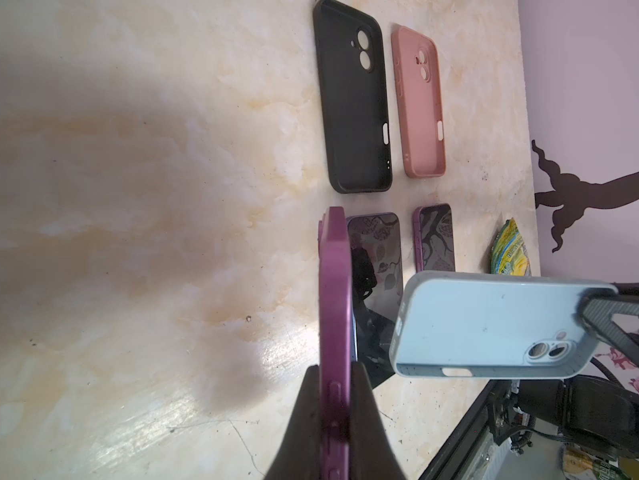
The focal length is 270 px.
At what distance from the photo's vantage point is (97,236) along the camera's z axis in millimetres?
136

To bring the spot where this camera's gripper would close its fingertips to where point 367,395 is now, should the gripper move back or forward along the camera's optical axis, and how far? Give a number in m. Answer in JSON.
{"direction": "back", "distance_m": 0.019}

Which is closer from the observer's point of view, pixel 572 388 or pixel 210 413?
pixel 210 413

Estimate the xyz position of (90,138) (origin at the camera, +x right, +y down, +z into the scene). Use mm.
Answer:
(-111, -46, 134)

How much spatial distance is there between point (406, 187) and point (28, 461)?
30.9 centimetres

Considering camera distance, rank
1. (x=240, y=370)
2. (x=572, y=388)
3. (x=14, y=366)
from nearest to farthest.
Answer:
(x=14, y=366)
(x=240, y=370)
(x=572, y=388)

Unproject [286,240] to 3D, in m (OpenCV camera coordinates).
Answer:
(-0.024, 0.000, 0.199)

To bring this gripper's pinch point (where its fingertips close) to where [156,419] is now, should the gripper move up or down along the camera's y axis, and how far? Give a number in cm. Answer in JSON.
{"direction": "down", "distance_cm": 4.2}

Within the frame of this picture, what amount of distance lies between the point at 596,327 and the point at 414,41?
30.4cm

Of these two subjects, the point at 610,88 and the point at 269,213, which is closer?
the point at 269,213

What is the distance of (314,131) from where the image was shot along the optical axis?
0.702 ft

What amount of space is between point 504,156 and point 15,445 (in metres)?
0.613

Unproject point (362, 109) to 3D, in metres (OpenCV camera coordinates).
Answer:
(0.041, -0.113, 0.242)

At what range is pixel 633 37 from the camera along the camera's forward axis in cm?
45.9

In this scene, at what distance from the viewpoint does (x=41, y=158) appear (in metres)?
0.124

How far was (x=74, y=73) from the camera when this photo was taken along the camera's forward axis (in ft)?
0.425

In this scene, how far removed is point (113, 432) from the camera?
5.55 inches

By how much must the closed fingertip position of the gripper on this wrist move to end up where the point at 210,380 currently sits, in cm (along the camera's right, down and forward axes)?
(-6.9, 3.1, 7.2)

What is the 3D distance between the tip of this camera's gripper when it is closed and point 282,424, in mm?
129

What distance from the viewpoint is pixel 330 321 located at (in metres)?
0.063

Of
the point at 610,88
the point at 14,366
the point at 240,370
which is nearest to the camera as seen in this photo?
the point at 14,366

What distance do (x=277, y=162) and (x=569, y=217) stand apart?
0.721 meters

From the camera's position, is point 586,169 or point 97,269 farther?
point 586,169

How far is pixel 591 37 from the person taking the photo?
500 millimetres

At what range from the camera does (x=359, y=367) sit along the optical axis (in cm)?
8.9

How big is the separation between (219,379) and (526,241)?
0.611 metres

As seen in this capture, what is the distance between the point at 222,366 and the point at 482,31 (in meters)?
0.563
